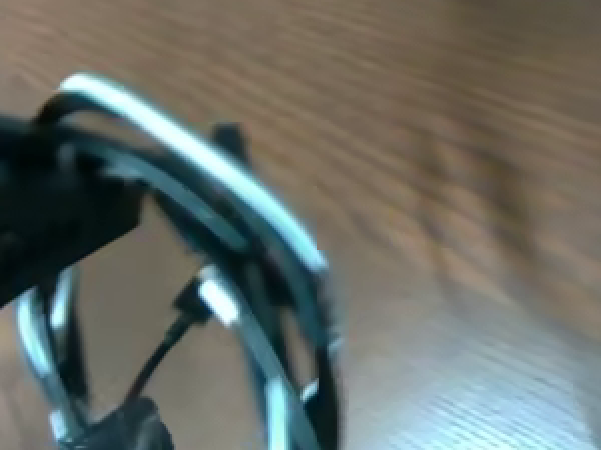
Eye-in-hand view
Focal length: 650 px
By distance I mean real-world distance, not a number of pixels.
- distance from the spot at [323, 383] to the spot at [575, 225]: 18.7 centimetres.
- range to the spot at [575, 225]: 27.5 centimetres.
- extra depth of the spot at [21, 71] over the spot at [323, 383]: 44.8 centimetres.
- the spot at [325, 407] depth: 13.0 centimetres.
- the spot at [251, 449] or the spot at [465, 151] in front: The spot at [465, 151].
